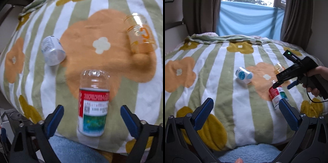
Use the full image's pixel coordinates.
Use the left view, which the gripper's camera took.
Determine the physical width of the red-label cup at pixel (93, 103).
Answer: 5.4cm
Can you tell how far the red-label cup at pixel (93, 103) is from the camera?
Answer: 12.5cm
